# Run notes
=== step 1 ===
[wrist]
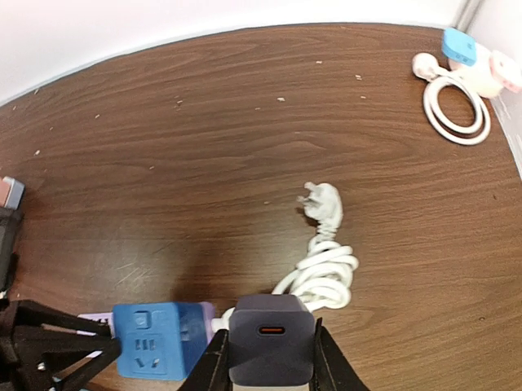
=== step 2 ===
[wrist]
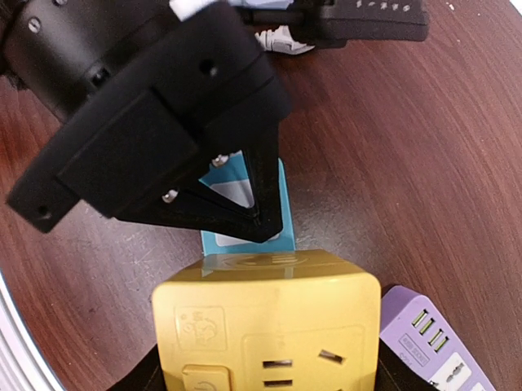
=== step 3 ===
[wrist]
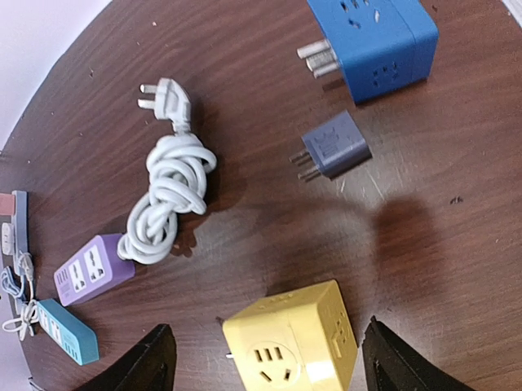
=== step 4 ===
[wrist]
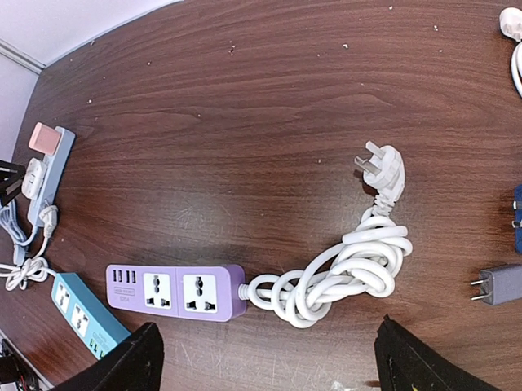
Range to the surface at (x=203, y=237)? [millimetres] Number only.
271
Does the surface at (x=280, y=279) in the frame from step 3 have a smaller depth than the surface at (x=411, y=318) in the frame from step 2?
no
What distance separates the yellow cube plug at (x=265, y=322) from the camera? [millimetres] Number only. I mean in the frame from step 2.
61
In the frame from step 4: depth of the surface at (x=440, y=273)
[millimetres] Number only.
195
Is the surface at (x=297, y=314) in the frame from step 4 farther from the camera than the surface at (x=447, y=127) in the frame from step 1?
no
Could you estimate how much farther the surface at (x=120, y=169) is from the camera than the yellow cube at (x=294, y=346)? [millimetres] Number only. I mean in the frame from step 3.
151
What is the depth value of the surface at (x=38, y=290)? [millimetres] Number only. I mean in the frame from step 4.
362
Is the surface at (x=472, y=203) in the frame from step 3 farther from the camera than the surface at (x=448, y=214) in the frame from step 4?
no
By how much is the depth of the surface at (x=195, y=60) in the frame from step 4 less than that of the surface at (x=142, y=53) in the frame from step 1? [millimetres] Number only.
75
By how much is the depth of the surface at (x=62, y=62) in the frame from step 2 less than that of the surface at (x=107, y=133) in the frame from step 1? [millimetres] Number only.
301
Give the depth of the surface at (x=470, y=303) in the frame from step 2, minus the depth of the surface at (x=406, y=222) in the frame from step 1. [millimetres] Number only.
-99
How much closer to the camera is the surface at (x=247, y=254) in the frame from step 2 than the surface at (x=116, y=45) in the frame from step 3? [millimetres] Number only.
189
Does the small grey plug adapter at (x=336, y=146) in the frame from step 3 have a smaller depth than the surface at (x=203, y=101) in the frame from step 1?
yes
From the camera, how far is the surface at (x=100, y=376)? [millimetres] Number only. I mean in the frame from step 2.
156
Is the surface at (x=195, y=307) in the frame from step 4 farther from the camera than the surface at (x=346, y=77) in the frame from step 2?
yes
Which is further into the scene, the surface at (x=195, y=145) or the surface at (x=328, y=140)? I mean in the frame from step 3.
surface at (x=195, y=145)
